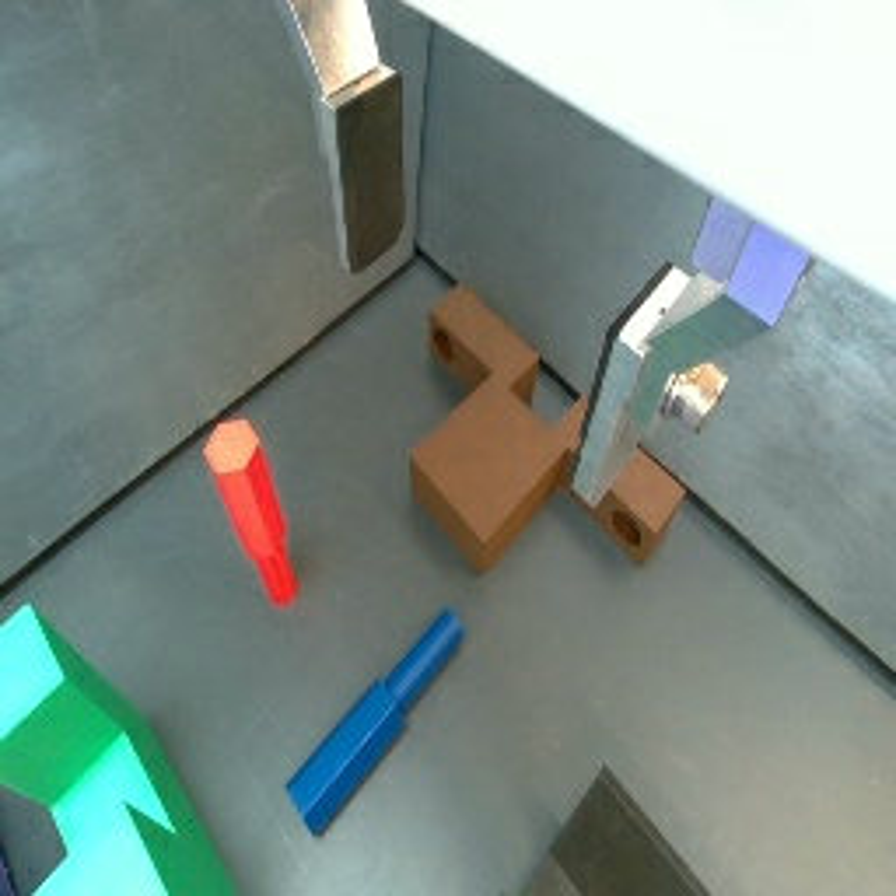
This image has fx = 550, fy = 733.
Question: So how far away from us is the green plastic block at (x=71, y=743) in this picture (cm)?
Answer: 19.8 cm

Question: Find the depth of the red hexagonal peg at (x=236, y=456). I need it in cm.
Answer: 22.3 cm

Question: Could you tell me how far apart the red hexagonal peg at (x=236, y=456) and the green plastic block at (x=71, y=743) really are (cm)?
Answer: 9.7 cm

